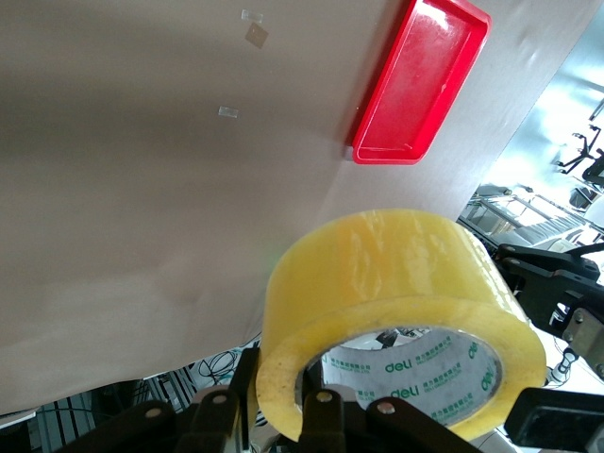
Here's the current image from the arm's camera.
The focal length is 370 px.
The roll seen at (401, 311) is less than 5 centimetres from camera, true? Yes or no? no
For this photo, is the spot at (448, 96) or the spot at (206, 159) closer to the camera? the spot at (206, 159)
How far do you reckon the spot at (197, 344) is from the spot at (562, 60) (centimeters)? ~136.5 centimetres
